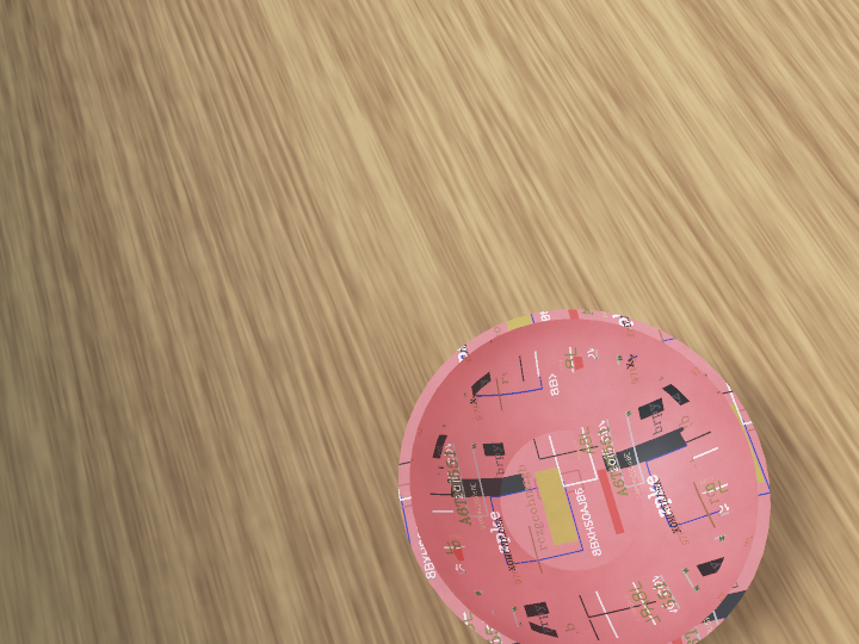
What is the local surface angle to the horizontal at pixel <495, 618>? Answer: roughly 58°
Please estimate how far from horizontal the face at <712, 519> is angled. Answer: roughly 46°
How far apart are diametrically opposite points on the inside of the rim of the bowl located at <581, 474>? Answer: roughly 12.7 centimeters
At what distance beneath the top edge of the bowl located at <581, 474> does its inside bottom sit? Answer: roughly 3.8 centimeters
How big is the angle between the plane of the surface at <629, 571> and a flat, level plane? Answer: roughly 38°
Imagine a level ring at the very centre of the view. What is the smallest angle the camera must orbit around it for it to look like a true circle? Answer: roughly 25°
